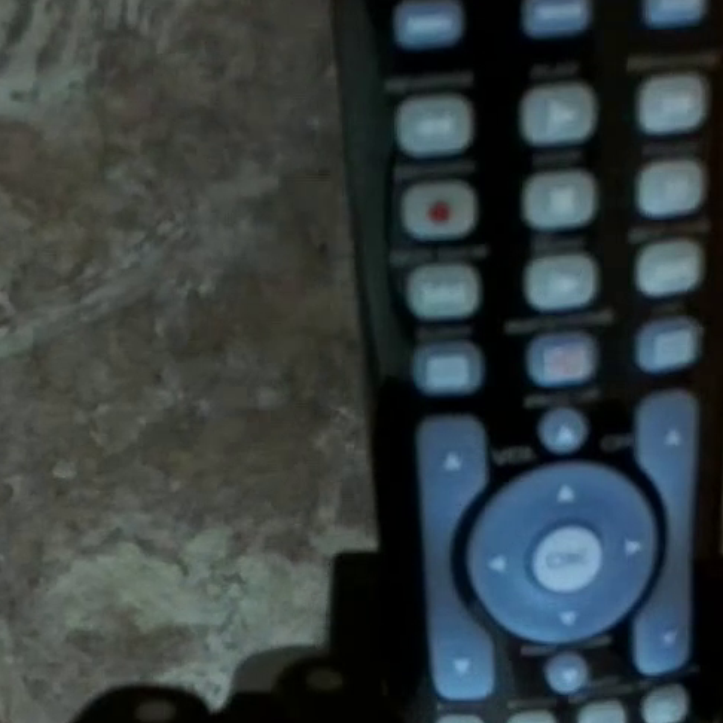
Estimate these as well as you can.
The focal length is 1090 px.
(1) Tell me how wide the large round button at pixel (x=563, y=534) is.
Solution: About 1.0 in.
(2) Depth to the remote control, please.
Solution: About 4.7 in.
